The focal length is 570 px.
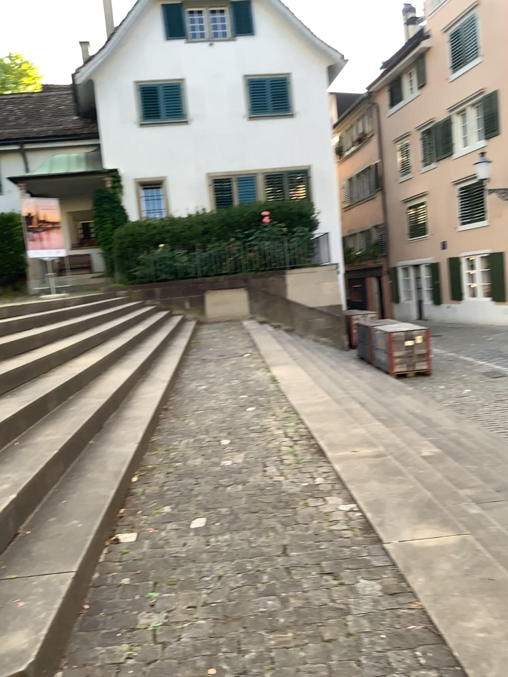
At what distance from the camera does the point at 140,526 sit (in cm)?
257

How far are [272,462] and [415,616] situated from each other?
1600mm

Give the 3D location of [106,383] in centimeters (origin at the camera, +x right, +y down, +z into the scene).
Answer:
(-124, 44, 478)

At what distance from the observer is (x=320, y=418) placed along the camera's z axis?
4219 millimetres

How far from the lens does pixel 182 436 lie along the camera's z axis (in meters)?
4.01

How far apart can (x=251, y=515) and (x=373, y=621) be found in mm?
926

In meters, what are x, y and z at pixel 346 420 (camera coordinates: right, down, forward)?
(0.68, 0.65, 4.12)

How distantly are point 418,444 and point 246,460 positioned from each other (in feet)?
4.03

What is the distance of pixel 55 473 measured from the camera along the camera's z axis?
2.81 meters

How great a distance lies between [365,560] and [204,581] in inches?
24.1

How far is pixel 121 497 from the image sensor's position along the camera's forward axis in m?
2.73

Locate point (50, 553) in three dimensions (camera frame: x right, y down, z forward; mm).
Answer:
(-759, 831, 2125)

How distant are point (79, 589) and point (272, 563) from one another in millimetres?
717

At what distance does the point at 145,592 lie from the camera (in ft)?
6.73

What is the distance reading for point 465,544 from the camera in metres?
2.22

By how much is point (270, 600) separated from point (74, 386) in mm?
2905

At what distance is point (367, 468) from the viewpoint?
123 inches

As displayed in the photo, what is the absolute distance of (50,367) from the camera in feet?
15.4
